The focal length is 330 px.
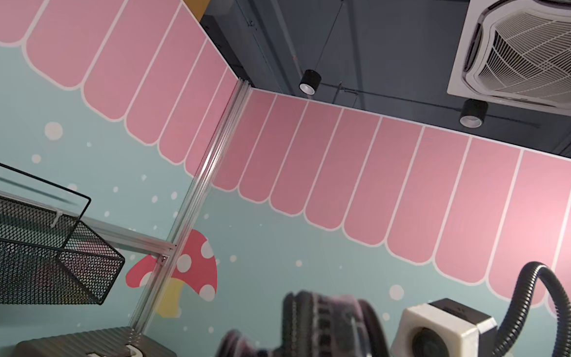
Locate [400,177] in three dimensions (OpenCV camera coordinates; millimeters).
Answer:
(277, 1, 793)

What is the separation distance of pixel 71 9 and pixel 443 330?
689 mm

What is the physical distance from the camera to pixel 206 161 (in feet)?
3.12

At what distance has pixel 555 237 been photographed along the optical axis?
2.170 feet

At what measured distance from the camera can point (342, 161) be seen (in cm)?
85.2

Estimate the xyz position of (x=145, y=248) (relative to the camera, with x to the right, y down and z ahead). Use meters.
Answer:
(-0.348, 0.166, 0.797)

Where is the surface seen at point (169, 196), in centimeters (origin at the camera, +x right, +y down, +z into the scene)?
(-31.1, 4.7, 87.0)

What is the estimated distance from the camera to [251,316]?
785mm

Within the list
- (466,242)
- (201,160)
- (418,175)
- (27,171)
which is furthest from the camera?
(201,160)

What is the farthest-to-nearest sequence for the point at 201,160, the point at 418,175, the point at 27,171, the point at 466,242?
the point at 201,160
the point at 418,175
the point at 466,242
the point at 27,171

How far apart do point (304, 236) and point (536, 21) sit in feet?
6.20

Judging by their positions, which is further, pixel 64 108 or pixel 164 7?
pixel 164 7

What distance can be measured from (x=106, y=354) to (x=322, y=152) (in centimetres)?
65.5

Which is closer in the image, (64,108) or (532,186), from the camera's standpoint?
(64,108)

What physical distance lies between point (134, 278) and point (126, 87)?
1.458ft

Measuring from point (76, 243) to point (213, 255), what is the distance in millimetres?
348

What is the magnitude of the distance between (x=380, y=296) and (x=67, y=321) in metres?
0.69

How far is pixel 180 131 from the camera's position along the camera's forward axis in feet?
2.80

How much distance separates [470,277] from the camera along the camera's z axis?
67.8cm

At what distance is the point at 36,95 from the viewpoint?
0.55m

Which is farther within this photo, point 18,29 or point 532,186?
point 532,186

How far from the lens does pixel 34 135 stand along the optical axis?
0.56 m

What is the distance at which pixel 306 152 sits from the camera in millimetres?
893
